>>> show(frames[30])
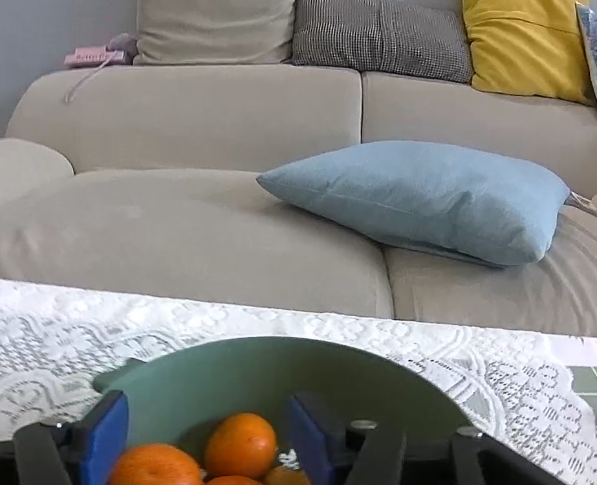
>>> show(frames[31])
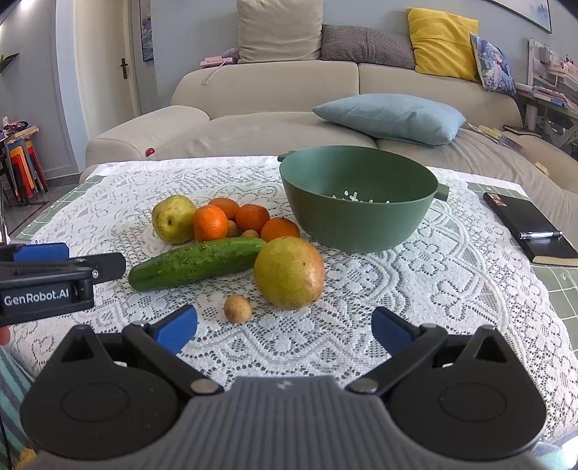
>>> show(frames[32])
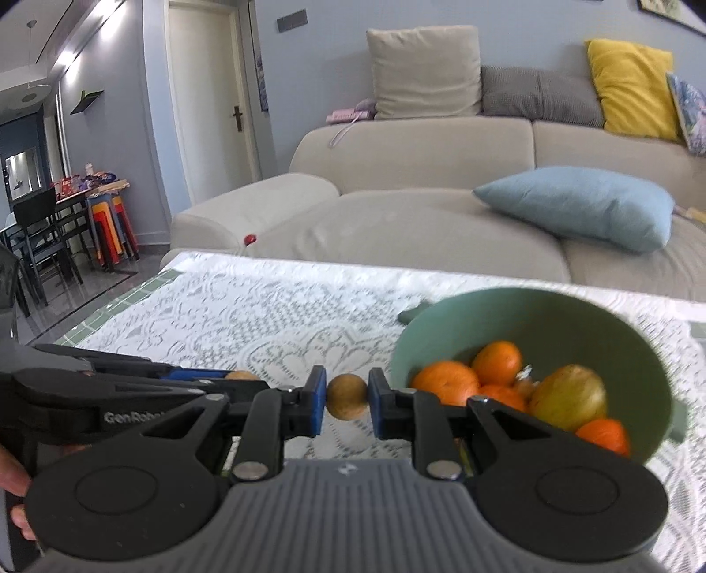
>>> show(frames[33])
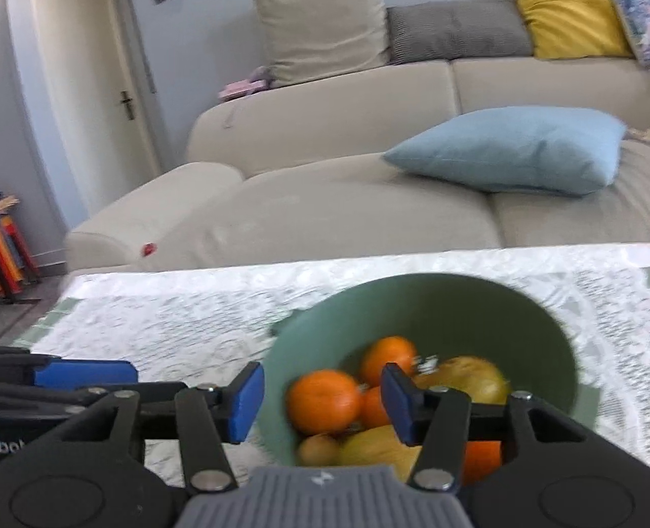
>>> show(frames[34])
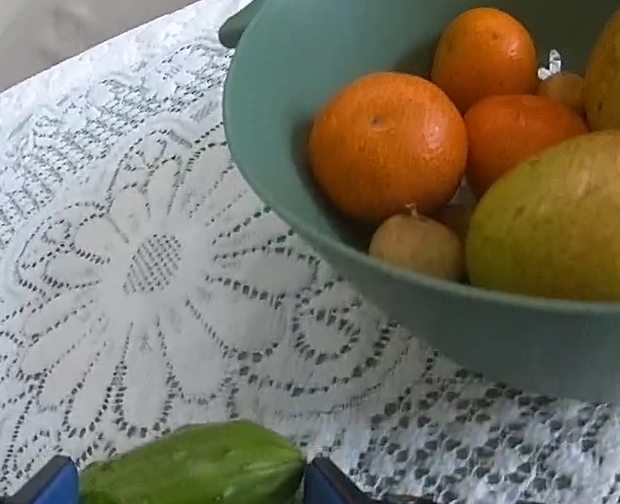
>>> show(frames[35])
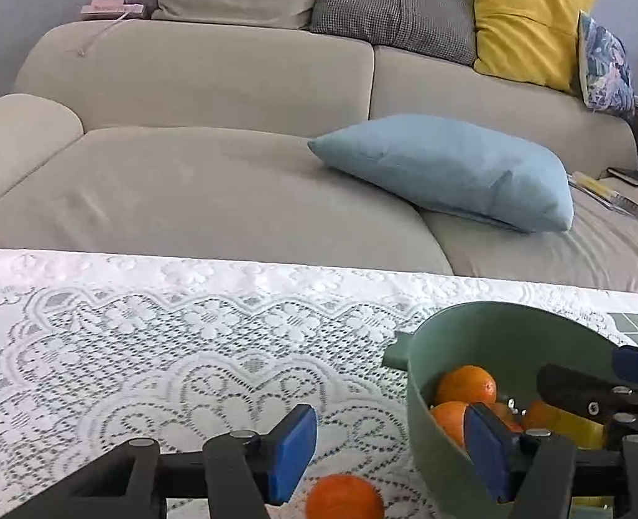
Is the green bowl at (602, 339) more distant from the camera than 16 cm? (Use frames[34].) no
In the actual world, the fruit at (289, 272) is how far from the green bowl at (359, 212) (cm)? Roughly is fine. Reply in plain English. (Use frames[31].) Best guess: 9 cm.
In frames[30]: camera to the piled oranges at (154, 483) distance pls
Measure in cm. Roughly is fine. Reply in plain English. That's 20 cm.
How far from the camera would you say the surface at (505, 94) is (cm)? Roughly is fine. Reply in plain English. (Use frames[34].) It's roughly 20 cm from the lens.
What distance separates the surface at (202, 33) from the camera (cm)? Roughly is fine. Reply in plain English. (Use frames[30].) Roughly 122 cm from the viewpoint.
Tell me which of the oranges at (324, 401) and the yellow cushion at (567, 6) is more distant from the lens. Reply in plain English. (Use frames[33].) The more distant is the yellow cushion.
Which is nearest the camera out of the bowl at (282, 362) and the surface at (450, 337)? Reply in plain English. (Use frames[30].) That's the bowl at (282, 362).
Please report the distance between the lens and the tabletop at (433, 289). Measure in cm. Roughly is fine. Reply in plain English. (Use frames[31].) About 26 cm.
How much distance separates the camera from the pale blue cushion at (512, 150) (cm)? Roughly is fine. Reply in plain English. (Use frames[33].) The camera is 57 cm from the pale blue cushion at (512, 150).
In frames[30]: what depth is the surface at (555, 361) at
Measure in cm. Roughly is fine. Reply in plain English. About 44 cm.
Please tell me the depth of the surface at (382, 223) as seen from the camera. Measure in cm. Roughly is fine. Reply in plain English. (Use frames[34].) 17 cm.
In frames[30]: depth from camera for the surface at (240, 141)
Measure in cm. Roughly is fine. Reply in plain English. Estimated at 119 cm.
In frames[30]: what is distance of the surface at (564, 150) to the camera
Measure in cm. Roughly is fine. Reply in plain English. Around 116 cm.
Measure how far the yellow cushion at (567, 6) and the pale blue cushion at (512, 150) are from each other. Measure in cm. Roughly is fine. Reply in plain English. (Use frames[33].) Straight line: 84 cm.
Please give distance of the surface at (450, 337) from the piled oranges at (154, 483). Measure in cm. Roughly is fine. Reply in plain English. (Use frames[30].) About 36 cm, straight-line.
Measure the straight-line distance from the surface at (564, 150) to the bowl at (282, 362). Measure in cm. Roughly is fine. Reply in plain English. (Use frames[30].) roughly 118 cm
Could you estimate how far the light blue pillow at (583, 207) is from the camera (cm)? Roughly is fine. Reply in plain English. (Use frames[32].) The light blue pillow at (583, 207) sits about 50 cm away.
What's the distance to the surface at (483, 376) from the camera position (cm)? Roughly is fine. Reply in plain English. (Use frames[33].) About 21 cm.
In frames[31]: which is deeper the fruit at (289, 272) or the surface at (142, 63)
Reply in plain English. Looks like the surface at (142, 63).
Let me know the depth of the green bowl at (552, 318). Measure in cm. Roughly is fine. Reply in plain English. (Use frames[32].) 25 cm from the camera.
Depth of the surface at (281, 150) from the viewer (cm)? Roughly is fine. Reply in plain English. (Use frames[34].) Looks like 17 cm.
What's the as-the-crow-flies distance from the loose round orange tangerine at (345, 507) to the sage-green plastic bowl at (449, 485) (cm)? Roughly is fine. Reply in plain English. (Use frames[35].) roughly 6 cm
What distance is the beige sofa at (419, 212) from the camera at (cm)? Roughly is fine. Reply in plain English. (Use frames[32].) Approximately 75 cm.
